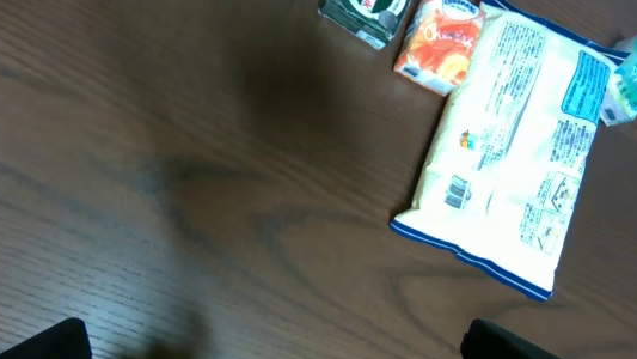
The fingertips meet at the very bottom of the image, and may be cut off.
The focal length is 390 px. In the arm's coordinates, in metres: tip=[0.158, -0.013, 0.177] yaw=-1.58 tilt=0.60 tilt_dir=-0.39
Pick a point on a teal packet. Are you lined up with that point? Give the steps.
Teal packet: at (630, 86)
Going straight down, the gripper lands at: (205, 276)
Offset right in the image ≈ 0.367 m
Offset up in the image ≈ 0.167 m
Image right, in the arm's axes = (cos(yaw), sin(yaw)) = (cos(-1.58), sin(-1.58)) = (-0.009, -1.000)
Image up, in the arm's axes = (-sin(yaw), cos(yaw)) = (1.000, -0.009)
Move = offset right × image right + offset up × image up = 0.367 × (-0.009, -1.000) + 0.167 × (1.000, -0.009) = (0.164, -0.369) m
Goal = tip + move = (0.158, -0.013) + (0.164, -0.369) = (0.322, -0.382) m
Distance to move = √(0.164² + (-0.369)²) = 0.404 m
Lined up (within 0.02 m)? 0.404 ≥ 0.02, so no
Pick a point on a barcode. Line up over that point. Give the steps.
Barcode: at (457, 198)
Going straight down, the gripper lands at: (205, 276)
Offset right in the image ≈ 0.185 m
Offset up in the image ≈ 0.060 m
Image right, in the arm's axes = (cos(yaw), sin(yaw)) = (cos(-1.58), sin(-1.58)) = (-0.009, -1.000)
Image up, in the arm's axes = (-sin(yaw), cos(yaw)) = (1.000, -0.009)
Move = offset right × image right + offset up × image up = 0.185 × (-0.009, -1.000) + 0.060 × (1.000, -0.009) = (0.058, -0.186) m
Goal = tip + move = (0.158, -0.013) + (0.058, -0.186) = (0.216, -0.199) m
Distance to move = √(0.058² + (-0.186)²) = 0.195 m
Lined up before the move (within 0.02 m)? 0.195 ≥ 0.02, so no
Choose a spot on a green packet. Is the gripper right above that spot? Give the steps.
Green packet: at (367, 11)
Going straight down, the gripper lands at: (205, 276)
Offset right in the image ≈ 0.112 m
Offset up in the image ≈ 0.198 m
Image right, in the arm's axes = (cos(yaw), sin(yaw)) = (cos(-1.58), sin(-1.58)) = (-0.009, -1.000)
Image up, in the arm's axes = (-sin(yaw), cos(yaw)) = (1.000, -0.009)
Move = offset right × image right + offset up × image up = 0.112 × (-0.009, -1.000) + 0.198 × (1.000, -0.009) = (0.197, -0.114) m
Goal = tip + move = (0.158, -0.013) + (0.197, -0.114) = (0.355, -0.127) m
Distance to move = √(0.197² + (-0.114)²) = 0.228 m
Lined up (within 0.02 m)? 0.228 ≥ 0.02, so no
